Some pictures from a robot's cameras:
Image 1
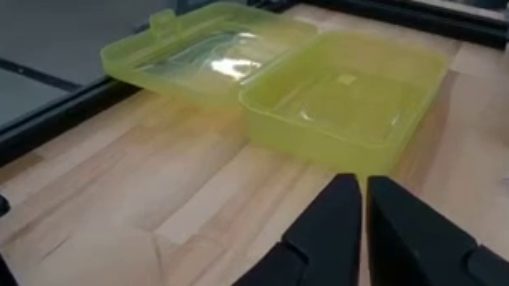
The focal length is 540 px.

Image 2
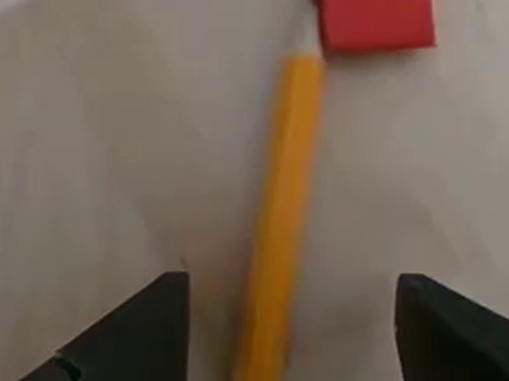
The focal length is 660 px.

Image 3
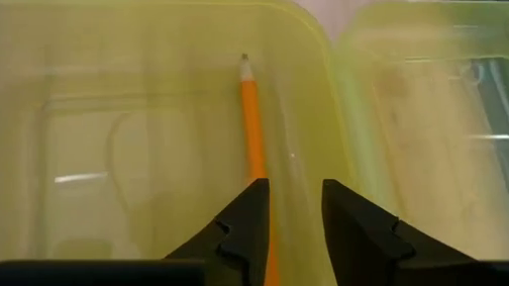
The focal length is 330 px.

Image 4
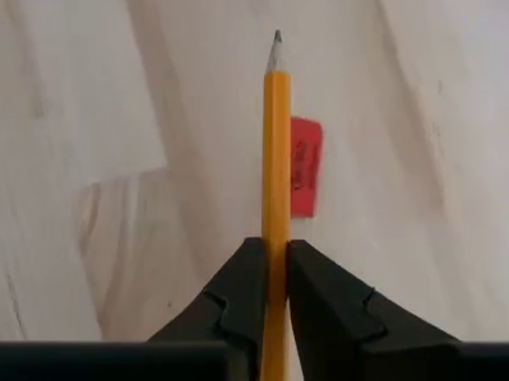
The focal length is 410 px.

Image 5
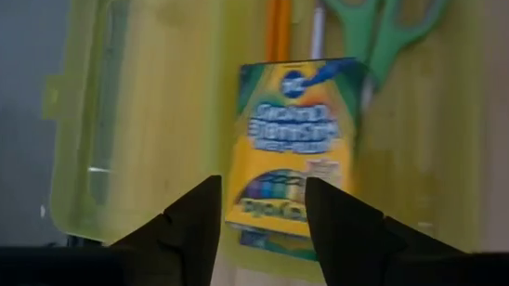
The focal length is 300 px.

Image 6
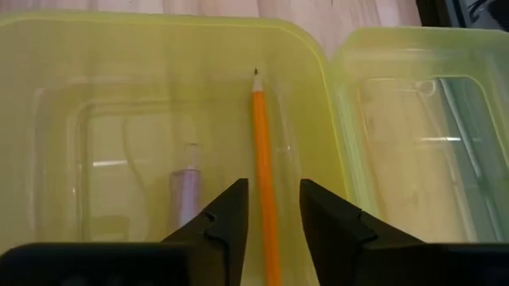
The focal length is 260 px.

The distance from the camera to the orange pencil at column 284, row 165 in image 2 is eleven centimetres.
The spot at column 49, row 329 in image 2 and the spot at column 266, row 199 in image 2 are four centimetres apart.
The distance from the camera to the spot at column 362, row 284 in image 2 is eleven centimetres.
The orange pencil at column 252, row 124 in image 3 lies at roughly fourteen centimetres from the camera.
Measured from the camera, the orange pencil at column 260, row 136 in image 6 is thirteen centimetres away.
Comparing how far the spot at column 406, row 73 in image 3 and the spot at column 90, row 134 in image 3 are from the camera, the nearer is the spot at column 90, row 134 in image 3.
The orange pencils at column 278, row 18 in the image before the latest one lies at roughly twenty-one centimetres from the camera.
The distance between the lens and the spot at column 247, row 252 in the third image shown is six centimetres.
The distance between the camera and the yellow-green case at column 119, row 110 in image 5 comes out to twenty-five centimetres.
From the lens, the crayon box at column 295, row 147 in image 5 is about seventeen centimetres away.
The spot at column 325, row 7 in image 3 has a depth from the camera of eighteen centimetres.
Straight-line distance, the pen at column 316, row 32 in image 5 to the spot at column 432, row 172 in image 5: eleven centimetres.
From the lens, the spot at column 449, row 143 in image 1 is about forty-seven centimetres away.
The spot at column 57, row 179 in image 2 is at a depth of eleven centimetres.
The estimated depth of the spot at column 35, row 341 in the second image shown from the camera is ten centimetres.
